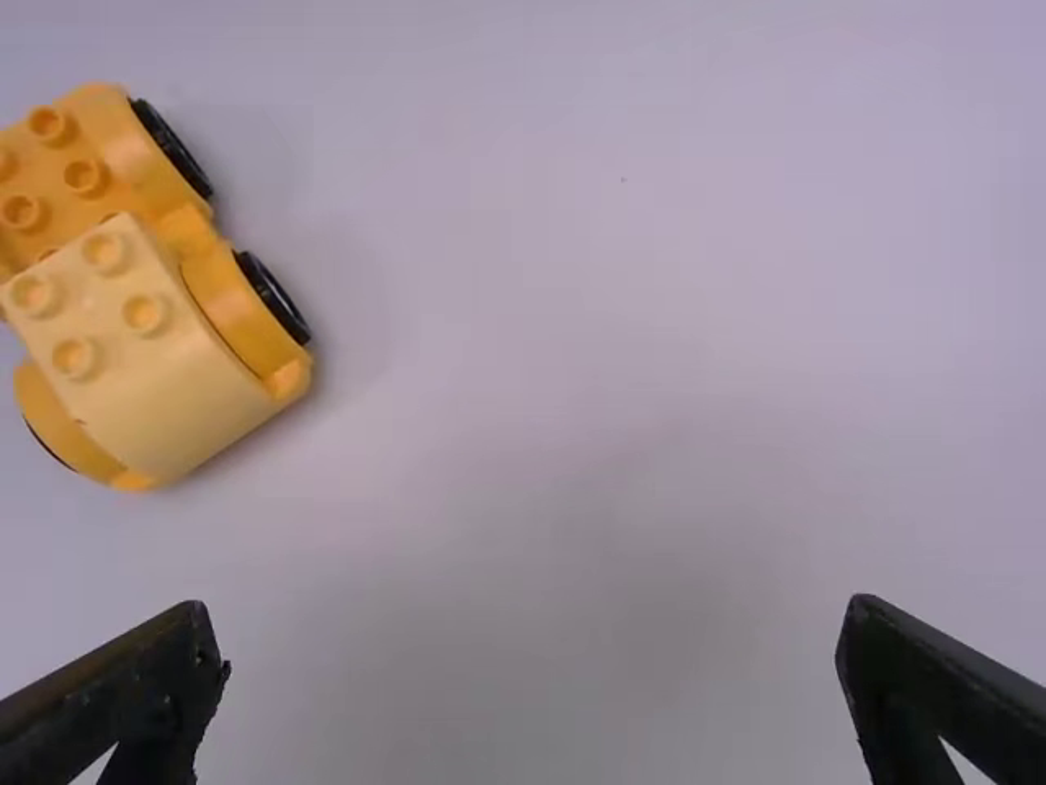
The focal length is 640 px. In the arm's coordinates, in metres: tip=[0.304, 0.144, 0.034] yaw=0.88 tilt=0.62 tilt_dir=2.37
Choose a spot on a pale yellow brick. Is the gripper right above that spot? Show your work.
Pale yellow brick: at (108, 305)
Where the gripper would land: (515, 581)
Gap right in the picture: about -0.086 m
Gap up in the picture: about 0.061 m
Picture right, in the arm's axes = (cos(yaw), sin(yaw)) = (cos(0.88), sin(0.88)) = (0.637, 0.771)
Picture up, in the arm's axes = (-sin(yaw), cos(yaw)) = (-0.771, 0.637)
Move = gap right * picture right + gap up * picture up = -0.086 * (0.637, 0.771) + 0.061 * (-0.771, 0.637) = (-0.102, -0.027) m
Goal = tip + move = (0.304, 0.144) + (-0.102, -0.027) = (0.202, 0.117) m
Distance to move = sqrt((-0.102)^2 + (-0.027)^2) = 0.106 m
Lined up (within 0.02 m)? 0.106 >= 0.02, so no
